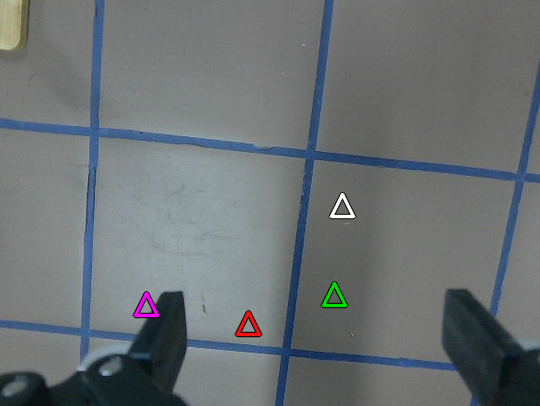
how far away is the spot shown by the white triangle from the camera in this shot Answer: 47.9 centimeters
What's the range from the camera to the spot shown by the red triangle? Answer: 50.6 centimeters
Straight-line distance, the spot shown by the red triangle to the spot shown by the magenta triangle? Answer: 12.0 centimeters
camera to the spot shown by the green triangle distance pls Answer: 49.8 centimeters
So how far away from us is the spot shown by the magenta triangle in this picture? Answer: 50.4 centimeters
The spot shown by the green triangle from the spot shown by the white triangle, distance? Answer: 10.5 centimeters
